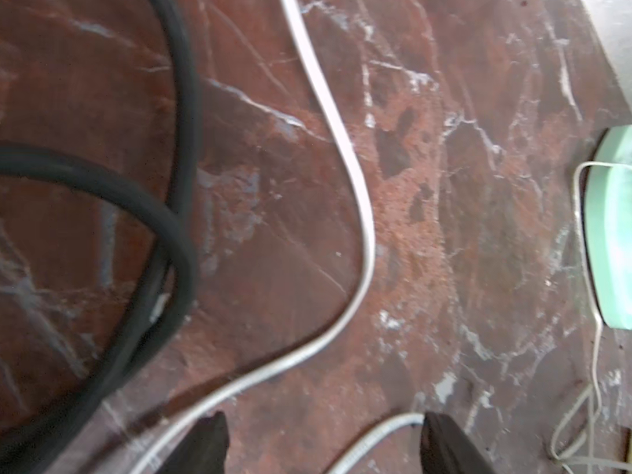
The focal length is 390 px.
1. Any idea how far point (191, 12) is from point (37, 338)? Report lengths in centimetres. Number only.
10.2
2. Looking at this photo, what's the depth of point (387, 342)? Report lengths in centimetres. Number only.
19.5
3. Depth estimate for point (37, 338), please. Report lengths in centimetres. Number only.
10.4
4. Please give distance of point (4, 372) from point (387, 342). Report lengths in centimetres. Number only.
14.8
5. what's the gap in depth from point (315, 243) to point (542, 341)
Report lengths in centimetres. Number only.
15.6
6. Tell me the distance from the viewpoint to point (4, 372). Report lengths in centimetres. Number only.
10.0
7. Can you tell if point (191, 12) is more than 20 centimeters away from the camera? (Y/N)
N
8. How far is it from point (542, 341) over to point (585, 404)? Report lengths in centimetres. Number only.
13.6
